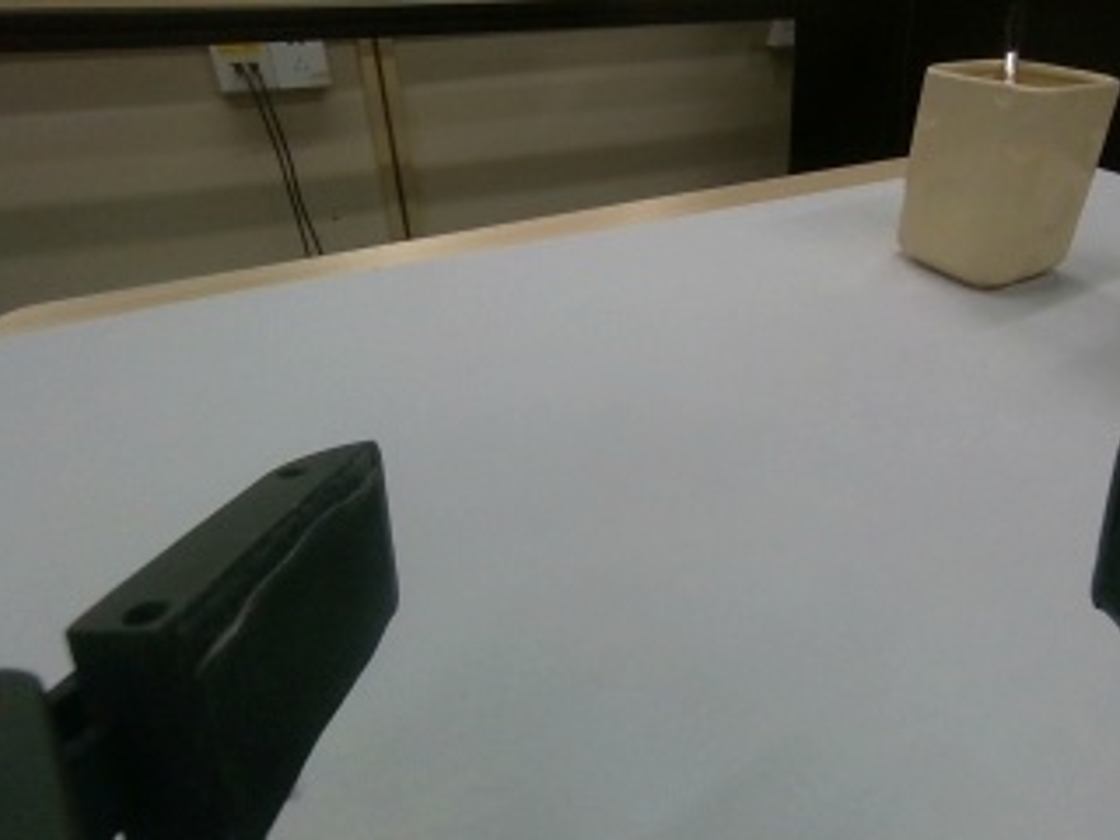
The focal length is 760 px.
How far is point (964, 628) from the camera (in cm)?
22.6
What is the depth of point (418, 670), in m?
0.211
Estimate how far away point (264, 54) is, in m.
1.234
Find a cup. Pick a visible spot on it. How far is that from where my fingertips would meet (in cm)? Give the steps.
Where the fingertips would meet: at (734, 471), depth ≈ 11.4 cm
Cup: at (1009, 134), depth ≈ 38.3 cm
Ahead = object depth - fingertip depth = 38.3 - 11.4 = 26.9 cm
Right of the fingertips ≈ 16.3 cm
Down from the fingertips ≈ -15.3 cm
Straight-line distance = √(ahead² + right² + down²) = √(26.9² + 16.3² + (-15.3)²) = 35.0 cm
